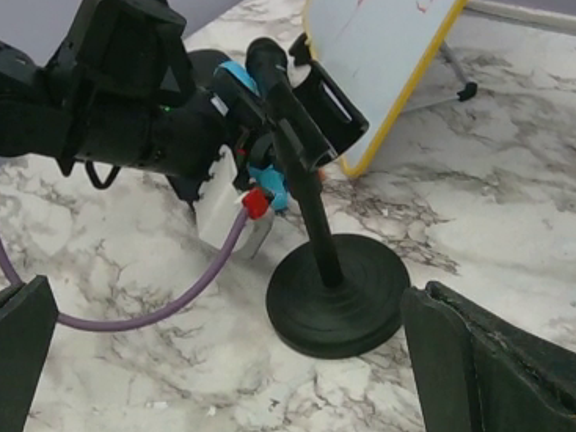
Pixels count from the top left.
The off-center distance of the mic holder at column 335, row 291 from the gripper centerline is 6.7 centimeters to the right.
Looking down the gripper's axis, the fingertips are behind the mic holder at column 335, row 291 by 17.5 centimeters.
